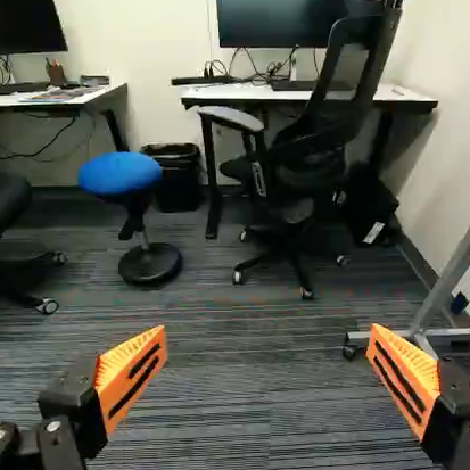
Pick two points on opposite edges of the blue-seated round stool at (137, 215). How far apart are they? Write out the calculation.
Physical size: about 60.1 cm
Edge pixels: (109, 153), (167, 279)
Apparent size = sqrt((167 - 109)^2 + (279 - 153)^2) = 139 px
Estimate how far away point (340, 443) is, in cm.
86.7
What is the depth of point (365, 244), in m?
1.676
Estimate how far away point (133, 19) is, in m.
1.433
